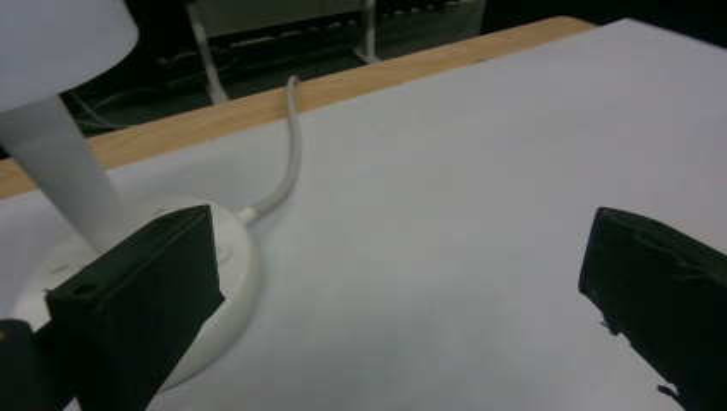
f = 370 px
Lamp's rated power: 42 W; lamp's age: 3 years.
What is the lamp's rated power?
The lamp's rated power is 42 W.
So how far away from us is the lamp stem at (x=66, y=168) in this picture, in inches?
5.7 inches
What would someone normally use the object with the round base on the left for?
It looks like a desk lamp, which is used to light up a work area.
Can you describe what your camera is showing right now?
Two dark gripper fingers are open above a table covered with a plain white sheet, with a white lamp on the left and its cord trailing over the wooden edge.
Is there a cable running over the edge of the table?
Yes, a cable runs over the table's edge.
